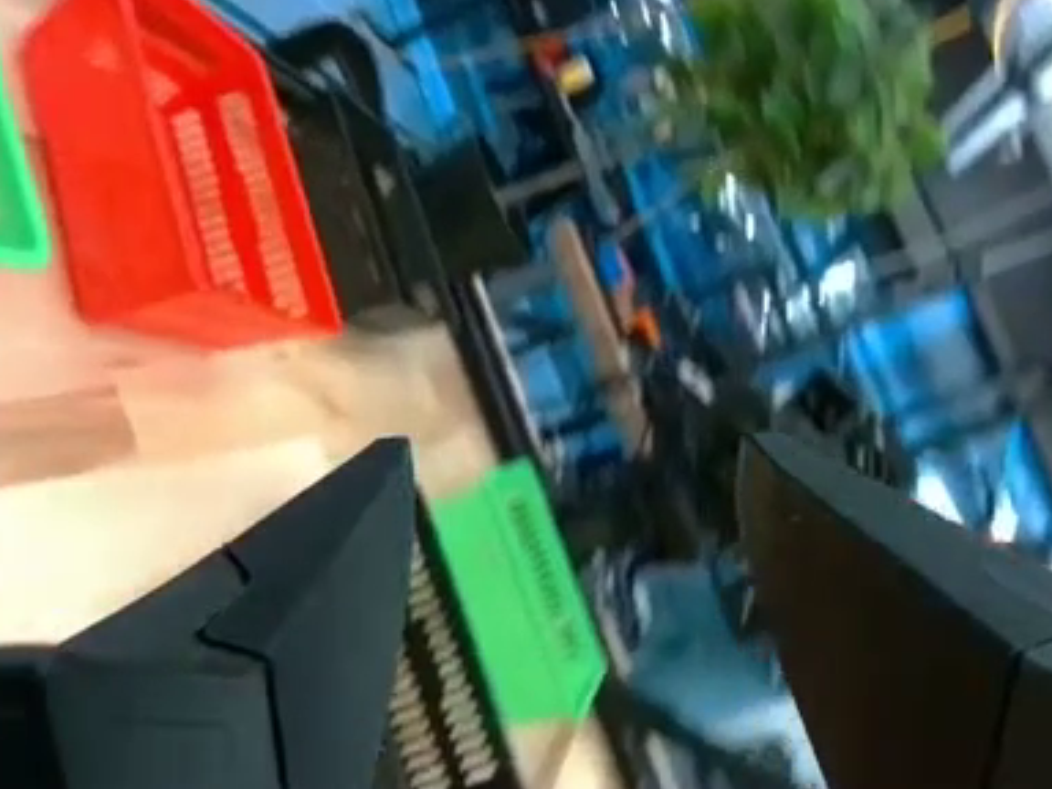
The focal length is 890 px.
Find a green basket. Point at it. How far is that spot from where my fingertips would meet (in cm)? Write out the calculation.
Where the fingertips would meet: pixel (575, 477), depth: about 11.0 cm
Green basket: pixel (530, 625), depth: about 52.1 cm
Forward = object depth - fingertip depth = 52.1 - 11.0 = 41.1 cm
Right of the fingertips: about 1.2 cm
Down from the fingertips: about 16.0 cm
Distance = sqrt(forward^2 + right^2 + down^2) = sqrt(41.1^2 + 1.2^2 + 16.0^2) = 44.1 cm
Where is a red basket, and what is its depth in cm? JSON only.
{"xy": [105, 69], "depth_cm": 32.8}
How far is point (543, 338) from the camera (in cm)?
284.5
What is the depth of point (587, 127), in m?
4.107
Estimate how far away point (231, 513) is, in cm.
36.9
